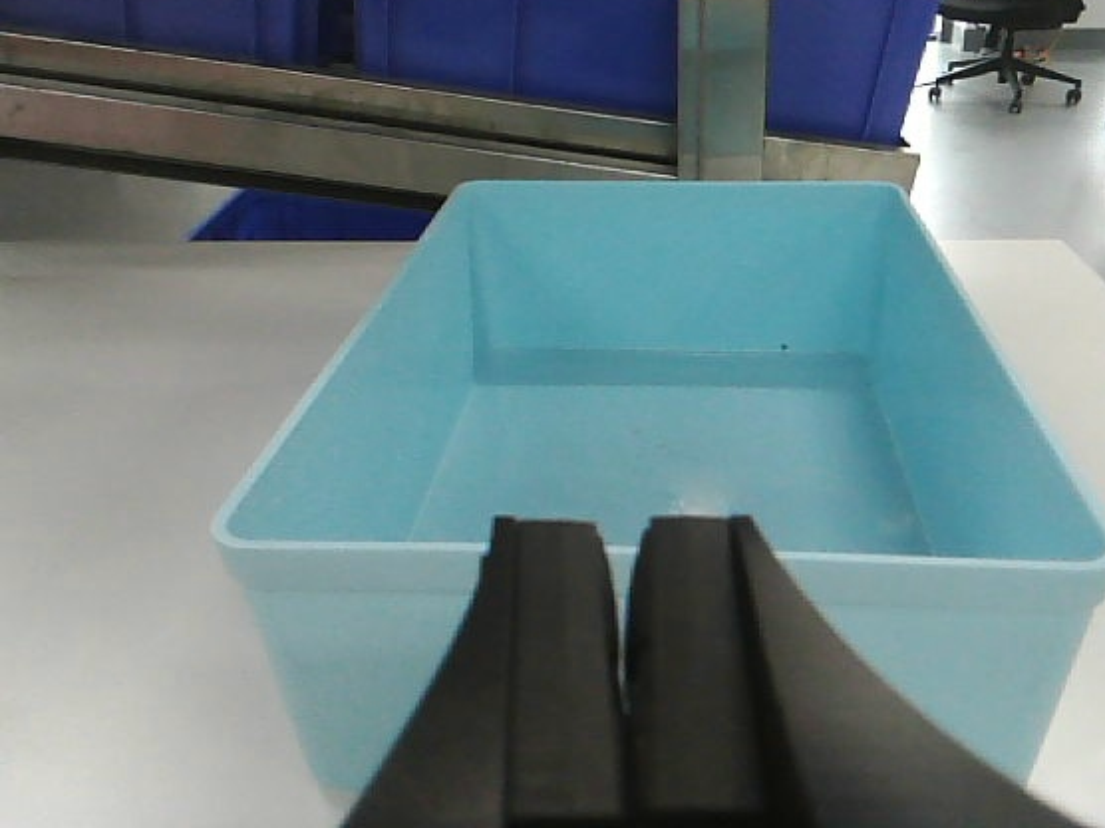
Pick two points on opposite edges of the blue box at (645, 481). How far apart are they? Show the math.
Real size ≈ 24.1 cm
Endpoints: (236, 489), (1069, 474)
Size in the image = √((1069 - 236)² + (489 - 474)²) = 833 px
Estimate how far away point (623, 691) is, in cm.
8.6
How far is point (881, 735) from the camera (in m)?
0.074
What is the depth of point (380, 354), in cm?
39.2
